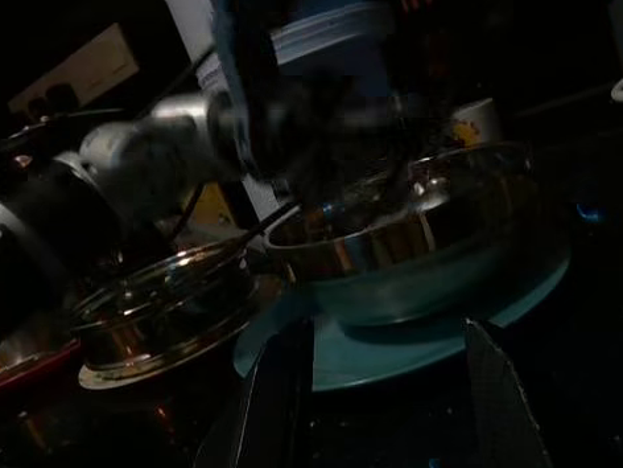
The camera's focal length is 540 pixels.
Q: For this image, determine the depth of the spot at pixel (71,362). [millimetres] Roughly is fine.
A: 524
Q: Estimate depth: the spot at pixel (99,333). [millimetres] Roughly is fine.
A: 406
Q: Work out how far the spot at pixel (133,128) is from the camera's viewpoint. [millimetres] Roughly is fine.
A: 327
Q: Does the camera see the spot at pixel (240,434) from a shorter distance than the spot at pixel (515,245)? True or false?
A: True
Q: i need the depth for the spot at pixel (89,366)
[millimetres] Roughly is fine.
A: 439
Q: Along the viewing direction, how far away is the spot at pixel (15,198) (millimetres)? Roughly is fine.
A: 293
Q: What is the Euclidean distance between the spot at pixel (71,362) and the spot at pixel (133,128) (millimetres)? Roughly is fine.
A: 301
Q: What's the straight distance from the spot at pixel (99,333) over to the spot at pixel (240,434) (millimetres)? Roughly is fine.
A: 368
